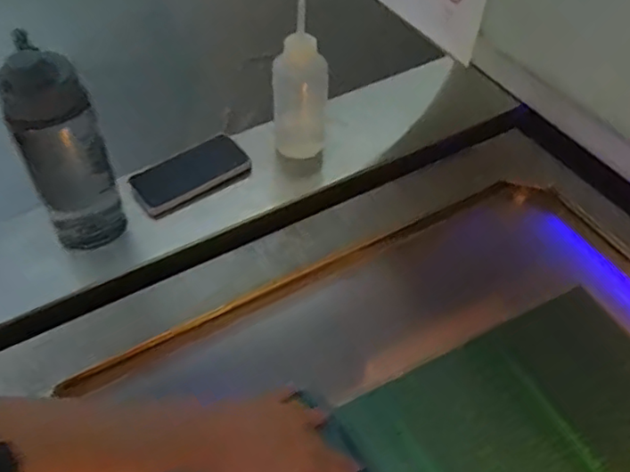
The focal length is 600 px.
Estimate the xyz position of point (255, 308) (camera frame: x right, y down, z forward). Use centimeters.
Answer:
(-7.4, 9.0, 74.4)

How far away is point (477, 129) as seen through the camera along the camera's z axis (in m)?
0.886

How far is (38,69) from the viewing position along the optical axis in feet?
1.831

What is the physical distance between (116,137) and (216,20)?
378 millimetres

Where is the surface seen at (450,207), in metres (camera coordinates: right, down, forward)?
(0.186, -0.040, 0.838)

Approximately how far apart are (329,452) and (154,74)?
40.79 inches

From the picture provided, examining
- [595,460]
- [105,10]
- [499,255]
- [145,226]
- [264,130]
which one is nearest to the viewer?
[595,460]

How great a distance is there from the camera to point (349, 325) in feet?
3.242

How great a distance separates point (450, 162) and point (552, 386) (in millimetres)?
348

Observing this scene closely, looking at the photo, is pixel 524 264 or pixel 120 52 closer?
pixel 524 264

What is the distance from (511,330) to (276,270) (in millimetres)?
290

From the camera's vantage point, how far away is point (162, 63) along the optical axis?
4.380 ft

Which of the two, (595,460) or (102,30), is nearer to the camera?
(595,460)

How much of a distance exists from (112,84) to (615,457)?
1.169 m

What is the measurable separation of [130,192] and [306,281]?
0.833ft

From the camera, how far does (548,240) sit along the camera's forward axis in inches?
37.19

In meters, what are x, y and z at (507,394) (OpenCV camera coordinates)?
(0.214, 0.176, 0.673)

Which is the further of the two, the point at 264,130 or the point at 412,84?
the point at 412,84

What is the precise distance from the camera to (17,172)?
1229mm

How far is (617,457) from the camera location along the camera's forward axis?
0.641m

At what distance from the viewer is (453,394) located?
669 mm

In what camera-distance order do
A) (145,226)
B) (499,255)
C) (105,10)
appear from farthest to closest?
(105,10) → (499,255) → (145,226)

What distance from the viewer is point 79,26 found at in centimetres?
114.8
